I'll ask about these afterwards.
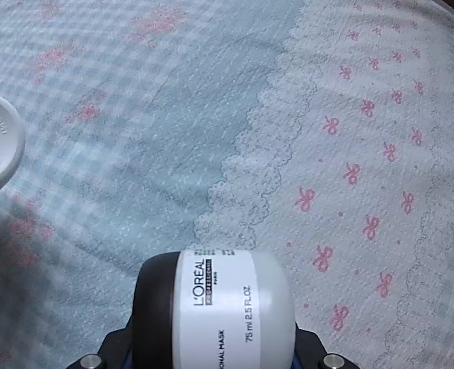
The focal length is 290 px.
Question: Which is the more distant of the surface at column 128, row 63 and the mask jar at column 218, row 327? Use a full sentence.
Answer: Out of the surface at column 128, row 63 and the mask jar at column 218, row 327, the one further from the camera is the surface at column 128, row 63.

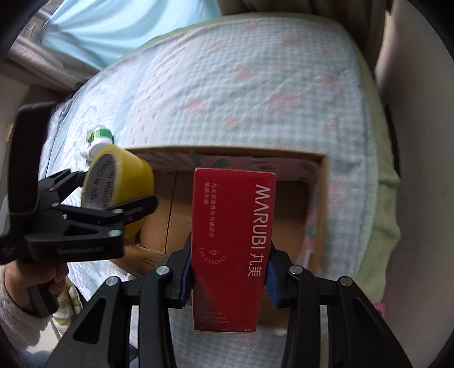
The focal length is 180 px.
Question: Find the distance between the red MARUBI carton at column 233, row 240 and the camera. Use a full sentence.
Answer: Relative to the camera, the red MARUBI carton at column 233, row 240 sits at a depth of 0.083 m.

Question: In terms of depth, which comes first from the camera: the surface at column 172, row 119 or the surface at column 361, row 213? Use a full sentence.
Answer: Comparing the surface at column 172, row 119 with the surface at column 361, row 213, the nearer to the camera is the surface at column 361, row 213.

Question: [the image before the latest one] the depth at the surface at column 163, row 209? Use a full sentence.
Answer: The distance between the lens and the surface at column 163, row 209 is 0.171 m.

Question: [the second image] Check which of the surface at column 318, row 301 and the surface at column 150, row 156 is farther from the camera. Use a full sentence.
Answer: Measured from the camera, the farther of the surface at column 318, row 301 and the surface at column 150, row 156 is the surface at column 150, row 156.

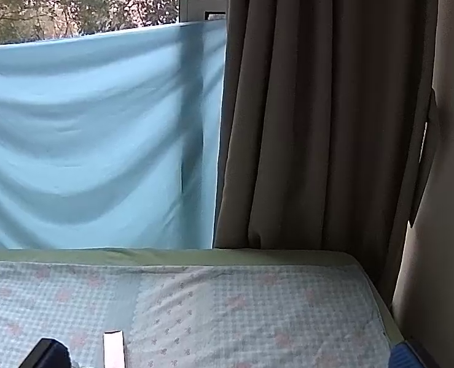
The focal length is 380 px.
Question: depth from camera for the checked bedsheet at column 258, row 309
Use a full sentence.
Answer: Measured from the camera, the checked bedsheet at column 258, row 309 is 0.809 m away.

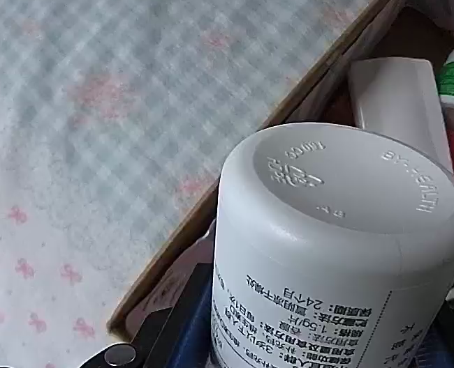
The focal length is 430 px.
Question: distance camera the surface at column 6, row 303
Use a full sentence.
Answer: In camera coordinates, the surface at column 6, row 303 has a depth of 0.287 m.

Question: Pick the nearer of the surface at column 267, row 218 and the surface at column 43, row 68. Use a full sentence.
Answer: Depth-wise, of the surface at column 267, row 218 and the surface at column 43, row 68, the nearer is the surface at column 267, row 218.

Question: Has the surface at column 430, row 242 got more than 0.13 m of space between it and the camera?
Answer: no

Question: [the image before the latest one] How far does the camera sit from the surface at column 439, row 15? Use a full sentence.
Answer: Seen from the camera, the surface at column 439, row 15 lies at a depth of 0.803 m.

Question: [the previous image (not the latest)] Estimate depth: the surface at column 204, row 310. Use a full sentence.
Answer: The surface at column 204, row 310 has a depth from the camera of 0.805 m.

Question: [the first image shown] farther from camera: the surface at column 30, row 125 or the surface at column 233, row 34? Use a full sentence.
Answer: Ranking the surface at column 30, row 125 and the surface at column 233, row 34 by depth, the farther comes out as the surface at column 233, row 34.

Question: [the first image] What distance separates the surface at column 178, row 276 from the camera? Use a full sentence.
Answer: In camera coordinates, the surface at column 178, row 276 has a depth of 0.076 m.

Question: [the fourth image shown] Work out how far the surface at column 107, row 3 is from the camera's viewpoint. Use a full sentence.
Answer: The scene depth at the surface at column 107, row 3 is 0.323 m.

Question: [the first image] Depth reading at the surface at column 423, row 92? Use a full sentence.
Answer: The surface at column 423, row 92 has a depth from the camera of 0.209 m.

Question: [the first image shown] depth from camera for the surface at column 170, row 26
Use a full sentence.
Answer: Seen from the camera, the surface at column 170, row 26 lies at a depth of 0.224 m.

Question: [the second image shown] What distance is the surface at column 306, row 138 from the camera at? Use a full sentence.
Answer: The camera sees the surface at column 306, row 138 at a depth of 0.228 m.

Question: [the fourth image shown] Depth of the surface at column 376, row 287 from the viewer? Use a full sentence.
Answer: Relative to the camera, the surface at column 376, row 287 sits at a depth of 0.065 m.

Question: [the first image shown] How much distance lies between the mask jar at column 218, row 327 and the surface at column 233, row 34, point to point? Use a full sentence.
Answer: The vector from the mask jar at column 218, row 327 to the surface at column 233, row 34 has a length of 0.227 m.

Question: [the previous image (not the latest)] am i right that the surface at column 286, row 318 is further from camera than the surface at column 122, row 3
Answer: no

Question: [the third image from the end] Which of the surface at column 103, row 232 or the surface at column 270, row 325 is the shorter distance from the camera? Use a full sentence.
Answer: Of the surface at column 103, row 232 and the surface at column 270, row 325, the camera is closer to the surface at column 103, row 232.

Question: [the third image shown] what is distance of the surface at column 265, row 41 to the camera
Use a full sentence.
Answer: The depth of the surface at column 265, row 41 is 0.864 m.

